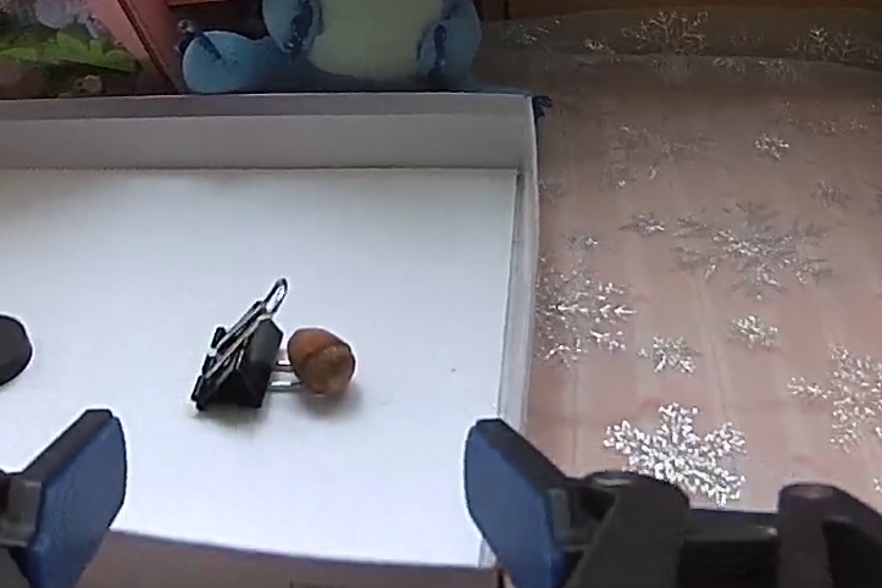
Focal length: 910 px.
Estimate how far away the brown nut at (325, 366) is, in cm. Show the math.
Physical size ~ 2.2 cm
Opposite edges: (293, 333), (346, 387)
Size in the image = sqrt((346 - 293)**2 + (387 - 333)**2) = 76 px
Distance from the camera = focal length * physical size / size in the image = 910 * 2.2 / 76 = 26.3 cm
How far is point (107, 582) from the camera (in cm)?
19.3
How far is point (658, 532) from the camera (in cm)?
8.0
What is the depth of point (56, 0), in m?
0.41
